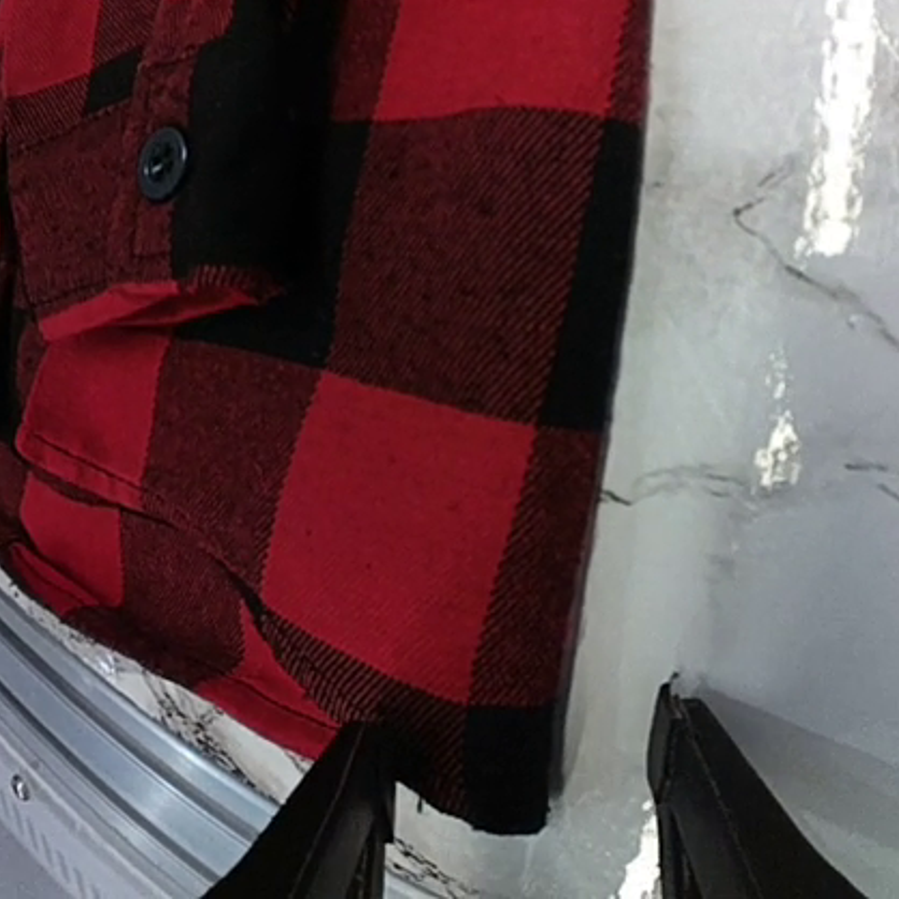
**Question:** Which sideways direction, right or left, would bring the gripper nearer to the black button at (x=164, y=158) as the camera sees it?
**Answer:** left

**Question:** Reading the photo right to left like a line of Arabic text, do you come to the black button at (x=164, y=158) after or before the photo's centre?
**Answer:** after

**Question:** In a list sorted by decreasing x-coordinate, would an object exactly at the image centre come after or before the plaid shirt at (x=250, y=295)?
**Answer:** before

